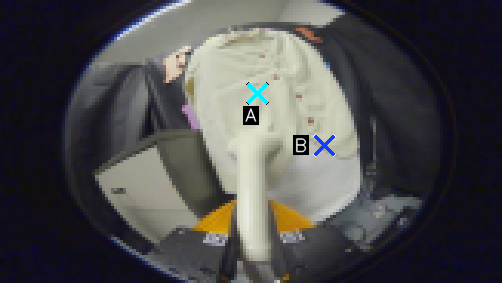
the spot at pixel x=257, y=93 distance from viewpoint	289 millimeters
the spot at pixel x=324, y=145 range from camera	284 millimeters
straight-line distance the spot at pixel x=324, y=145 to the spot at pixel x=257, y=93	219 millimeters
